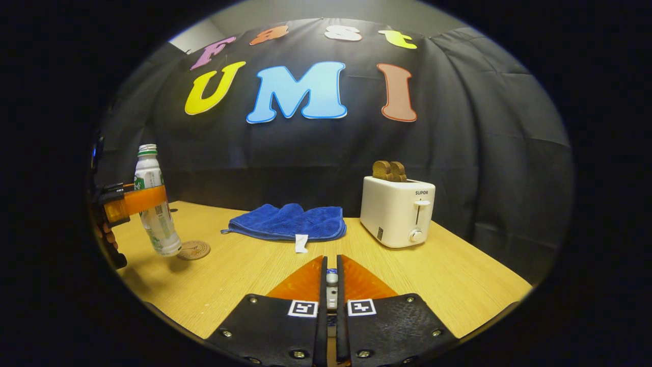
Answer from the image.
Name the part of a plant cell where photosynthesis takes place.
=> The chloroplast
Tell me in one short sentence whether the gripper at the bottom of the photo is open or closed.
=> The gripper looks closed or nearly closed, with only a narrow gap between its fingers.
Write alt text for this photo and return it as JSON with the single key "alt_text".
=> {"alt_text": "Fisheye view from a gripper facing a wooden table with a bottle, a blue cloth and a white toaster, in front of a black curtain with colourful letters."}
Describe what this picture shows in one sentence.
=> A wide-angle view over a gripper shows a wooden table holding a white toaster with bread in it, a folded blue towel and a bottle held by another gripper at the left, with colourful letters on a black backdrop behind.
What's the z-distance of the toaster seen at (x=397, y=211) from the camera? Give it in cm.
=> 30.7 centimetres.
